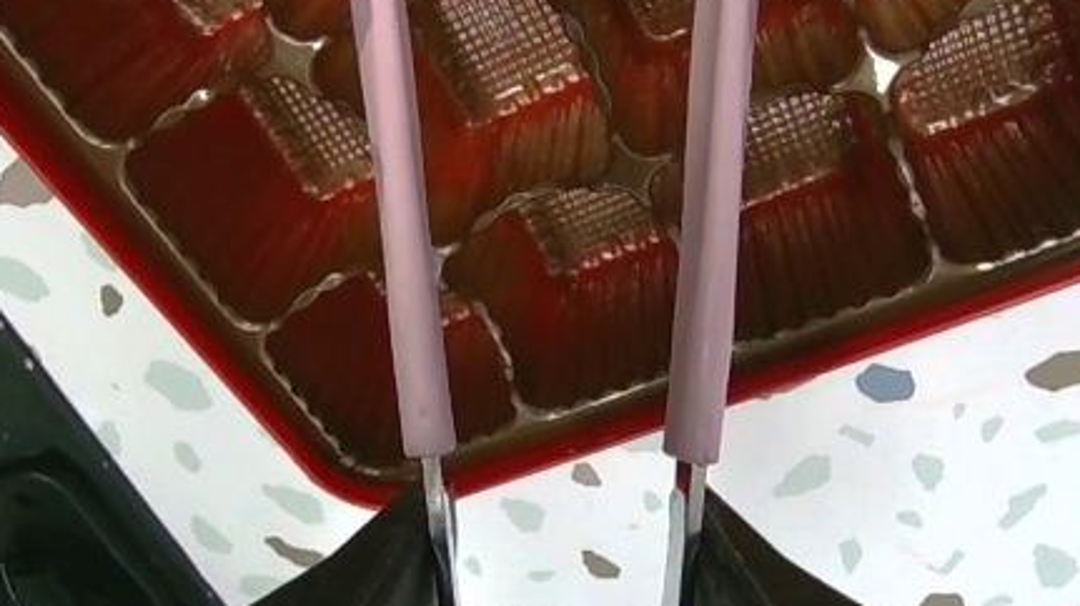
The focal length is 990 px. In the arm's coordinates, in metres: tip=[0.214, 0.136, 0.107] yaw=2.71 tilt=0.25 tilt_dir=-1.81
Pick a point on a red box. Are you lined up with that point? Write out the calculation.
Red box: at (577, 254)
Where the gripper would land: (585, 206)
Offset right in the picture ~ -0.002 m
Offset up in the picture ~ -0.013 m
Picture right, in the arm's axes = (cos(yaw), sin(yaw)) = (cos(2.71), sin(2.71)) = (-0.908, 0.418)
Picture up, in the arm's axes = (-sin(yaw), cos(yaw)) = (-0.418, -0.908)
Move = offset right * picture right + offset up * picture up = -0.002 * (-0.908, 0.418) + (-0.013) * (-0.418, -0.908) = (0.007, 0.011) m
Target = tip + move = (0.214, 0.136) + (0.007, 0.011) = (0.221, 0.147) m
Length of the move = sqrt(0.007**2 + 0.011**2) = 0.013 m
Lined up (within 0.02 m)? 0.013 < 0.02, so yes
